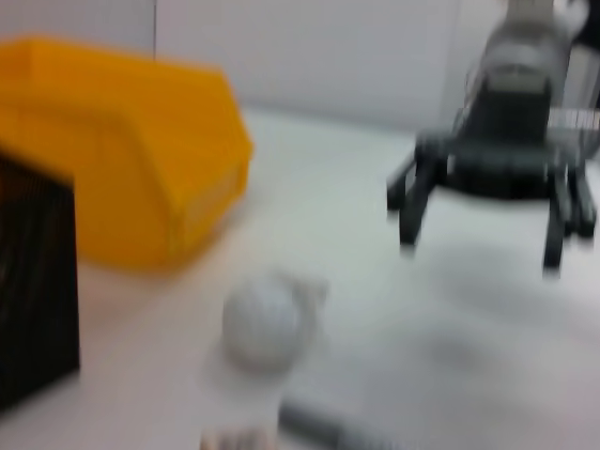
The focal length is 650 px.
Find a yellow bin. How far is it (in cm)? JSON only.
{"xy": [101, 163], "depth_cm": 43.1}
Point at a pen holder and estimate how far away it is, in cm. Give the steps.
Position in the image: (9, 268)
Edges: (15, 161), (15, 404)
Apparent size = 404 − 161 = 243 px
Physical size ≈ 12.4 cm
Depth = focal length × physical size / apparent size = 650 × 12.4 / 243 = 33.2 cm
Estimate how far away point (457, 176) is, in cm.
36.9
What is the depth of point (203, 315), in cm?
42.0
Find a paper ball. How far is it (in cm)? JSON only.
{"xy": [264, 321], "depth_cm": 35.5}
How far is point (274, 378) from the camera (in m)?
0.370
